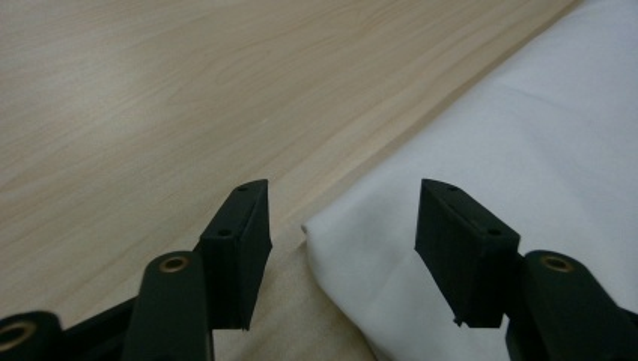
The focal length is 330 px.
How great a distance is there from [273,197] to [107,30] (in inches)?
5.52

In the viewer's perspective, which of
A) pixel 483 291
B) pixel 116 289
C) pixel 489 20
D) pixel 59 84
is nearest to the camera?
pixel 483 291

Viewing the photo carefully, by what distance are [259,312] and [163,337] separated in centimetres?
6.9

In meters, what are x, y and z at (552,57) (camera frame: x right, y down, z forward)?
(0.128, -0.067, 0.177)

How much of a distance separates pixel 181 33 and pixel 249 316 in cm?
16.9

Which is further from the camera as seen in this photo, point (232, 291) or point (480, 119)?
point (480, 119)

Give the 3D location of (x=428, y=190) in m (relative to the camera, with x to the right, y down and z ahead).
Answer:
(0.030, 0.003, 0.090)

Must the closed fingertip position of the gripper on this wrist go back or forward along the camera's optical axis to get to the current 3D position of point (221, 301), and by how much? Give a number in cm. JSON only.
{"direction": "back", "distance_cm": 4.2}

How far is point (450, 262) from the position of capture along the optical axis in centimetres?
7.9

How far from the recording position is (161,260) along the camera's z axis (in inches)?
2.63

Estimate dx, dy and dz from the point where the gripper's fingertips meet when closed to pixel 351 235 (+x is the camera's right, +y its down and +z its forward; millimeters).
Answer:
(2, 13, 8)

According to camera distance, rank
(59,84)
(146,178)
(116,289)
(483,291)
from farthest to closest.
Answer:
(59,84) → (146,178) → (116,289) → (483,291)

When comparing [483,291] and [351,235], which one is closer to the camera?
[483,291]

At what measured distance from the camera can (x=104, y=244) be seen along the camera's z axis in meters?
0.121

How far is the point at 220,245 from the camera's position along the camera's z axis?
69 mm

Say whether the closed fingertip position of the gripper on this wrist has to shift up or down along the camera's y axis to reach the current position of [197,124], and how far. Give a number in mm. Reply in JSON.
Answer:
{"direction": "up", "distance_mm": 34}

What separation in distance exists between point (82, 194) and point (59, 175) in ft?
0.049

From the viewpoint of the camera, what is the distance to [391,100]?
170 mm

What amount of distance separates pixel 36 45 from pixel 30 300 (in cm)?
13.6

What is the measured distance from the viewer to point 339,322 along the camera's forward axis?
0.114 meters

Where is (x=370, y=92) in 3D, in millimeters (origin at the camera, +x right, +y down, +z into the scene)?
(27, -47, 172)

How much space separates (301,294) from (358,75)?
0.386 ft

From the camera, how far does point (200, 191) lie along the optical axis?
135 millimetres

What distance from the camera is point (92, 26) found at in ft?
0.592

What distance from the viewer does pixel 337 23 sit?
0.199 m

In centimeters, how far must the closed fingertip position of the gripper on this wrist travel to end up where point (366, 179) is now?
2.6

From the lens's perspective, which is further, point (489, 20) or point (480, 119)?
point (489, 20)
